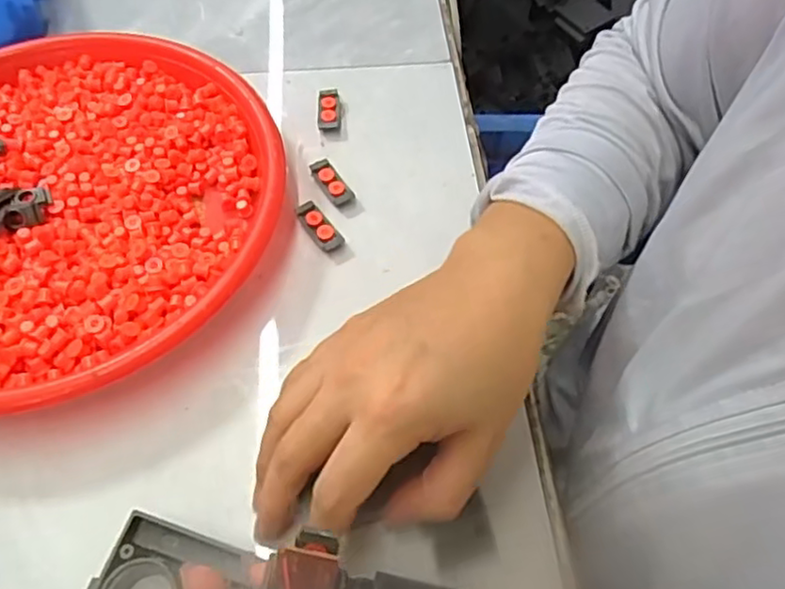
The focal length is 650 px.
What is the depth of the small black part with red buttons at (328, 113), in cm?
42.1
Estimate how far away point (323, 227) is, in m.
0.363
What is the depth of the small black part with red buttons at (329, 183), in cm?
38.5
